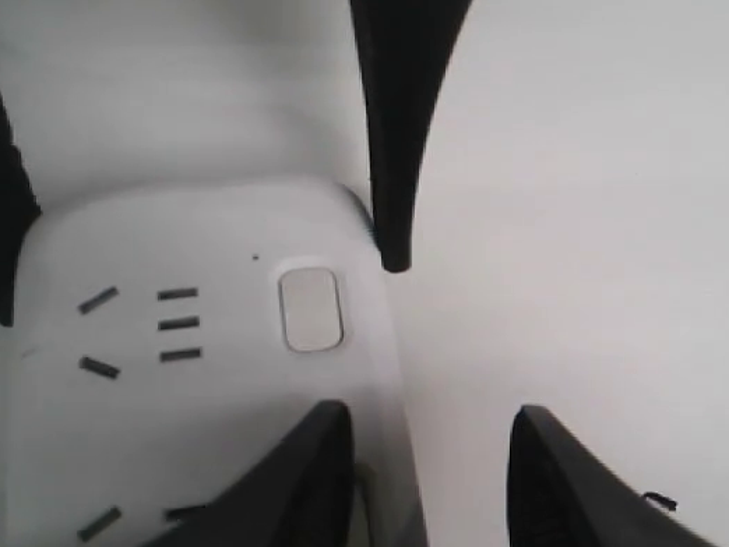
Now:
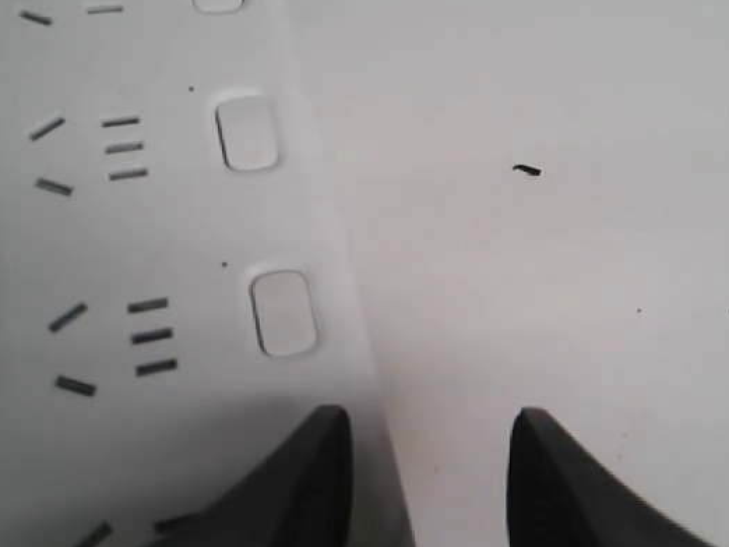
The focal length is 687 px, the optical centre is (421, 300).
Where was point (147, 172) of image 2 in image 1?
hidden
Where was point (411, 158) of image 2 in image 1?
hidden
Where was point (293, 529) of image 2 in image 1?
on the gripper
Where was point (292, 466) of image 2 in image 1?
on the gripper
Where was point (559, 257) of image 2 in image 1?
out of view
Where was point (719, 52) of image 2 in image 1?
out of view
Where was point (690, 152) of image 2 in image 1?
out of view
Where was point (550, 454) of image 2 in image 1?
on the gripper
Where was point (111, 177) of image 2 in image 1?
hidden
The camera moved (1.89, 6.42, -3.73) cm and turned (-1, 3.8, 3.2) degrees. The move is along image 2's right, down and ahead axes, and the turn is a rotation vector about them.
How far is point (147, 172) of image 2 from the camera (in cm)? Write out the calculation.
Match in image 1: hidden, so can't triangulate
Depth by eye ≈ 14.6 cm
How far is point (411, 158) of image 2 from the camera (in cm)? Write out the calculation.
Match in image 1: hidden, so can't triangulate
Depth by eye ≈ 19.2 cm
